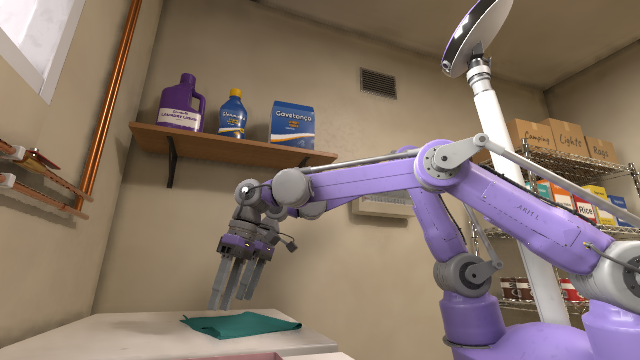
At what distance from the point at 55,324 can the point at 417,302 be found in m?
1.32

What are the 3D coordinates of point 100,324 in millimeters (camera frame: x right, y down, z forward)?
(-546, 360, 721)

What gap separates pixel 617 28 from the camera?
1.69 m

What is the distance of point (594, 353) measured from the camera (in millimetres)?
490

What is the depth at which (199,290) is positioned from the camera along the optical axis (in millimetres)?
1078

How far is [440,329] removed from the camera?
137.4cm

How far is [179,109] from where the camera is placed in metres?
1.09

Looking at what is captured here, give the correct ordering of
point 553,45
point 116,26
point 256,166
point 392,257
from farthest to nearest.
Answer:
point 553,45, point 392,257, point 256,166, point 116,26

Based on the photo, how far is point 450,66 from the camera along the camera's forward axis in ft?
2.71

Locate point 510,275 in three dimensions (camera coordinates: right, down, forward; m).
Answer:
(1.065, 0.534, 1.620)

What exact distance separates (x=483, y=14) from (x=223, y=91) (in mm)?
1055

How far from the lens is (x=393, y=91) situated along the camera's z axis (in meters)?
1.70

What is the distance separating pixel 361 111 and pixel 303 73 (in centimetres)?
37.1

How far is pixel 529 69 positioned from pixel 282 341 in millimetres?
2399

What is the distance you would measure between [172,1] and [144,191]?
0.94 meters

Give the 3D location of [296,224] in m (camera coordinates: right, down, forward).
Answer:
(-0.104, 0.196, 1.279)

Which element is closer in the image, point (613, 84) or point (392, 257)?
point (392, 257)

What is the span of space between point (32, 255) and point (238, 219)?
428 millimetres

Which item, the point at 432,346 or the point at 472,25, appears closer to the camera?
the point at 472,25

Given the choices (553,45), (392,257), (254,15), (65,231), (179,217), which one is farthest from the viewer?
(553,45)

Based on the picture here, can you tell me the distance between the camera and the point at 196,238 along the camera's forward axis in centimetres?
112.5

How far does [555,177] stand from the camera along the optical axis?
476 mm

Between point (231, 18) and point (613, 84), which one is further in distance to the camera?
point (613, 84)
